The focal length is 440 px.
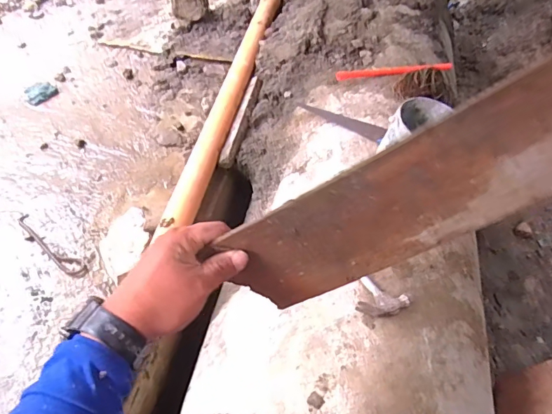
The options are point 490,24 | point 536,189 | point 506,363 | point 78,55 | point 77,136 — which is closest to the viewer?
point 536,189

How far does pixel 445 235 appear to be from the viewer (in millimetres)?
408

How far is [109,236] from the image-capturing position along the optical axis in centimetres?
117.1

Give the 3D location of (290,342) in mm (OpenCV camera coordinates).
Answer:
(30, 277, 889)

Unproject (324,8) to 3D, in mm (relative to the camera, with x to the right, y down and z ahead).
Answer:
(188, -775, 1702)

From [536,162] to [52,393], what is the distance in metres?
0.40

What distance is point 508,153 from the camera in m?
0.33

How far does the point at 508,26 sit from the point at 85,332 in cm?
277.3

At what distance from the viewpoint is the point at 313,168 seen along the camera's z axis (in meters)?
1.24

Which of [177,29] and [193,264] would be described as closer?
[193,264]

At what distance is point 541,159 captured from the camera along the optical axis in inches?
13.44

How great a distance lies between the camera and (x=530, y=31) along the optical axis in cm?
230.0

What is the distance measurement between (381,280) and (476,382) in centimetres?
28.6

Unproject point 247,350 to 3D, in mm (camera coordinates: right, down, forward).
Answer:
(-60, 305, 926)

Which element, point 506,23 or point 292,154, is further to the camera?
point 506,23

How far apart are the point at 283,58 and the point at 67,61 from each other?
0.88 m

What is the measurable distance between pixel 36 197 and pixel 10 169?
0.16m

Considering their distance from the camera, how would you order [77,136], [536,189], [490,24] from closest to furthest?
1. [536,189]
2. [77,136]
3. [490,24]

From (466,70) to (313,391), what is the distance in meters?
2.00

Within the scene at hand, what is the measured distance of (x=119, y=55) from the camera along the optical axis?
5.913ft

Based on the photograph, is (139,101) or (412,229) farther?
(139,101)

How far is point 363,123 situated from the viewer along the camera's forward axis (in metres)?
1.29

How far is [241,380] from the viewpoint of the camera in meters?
0.89
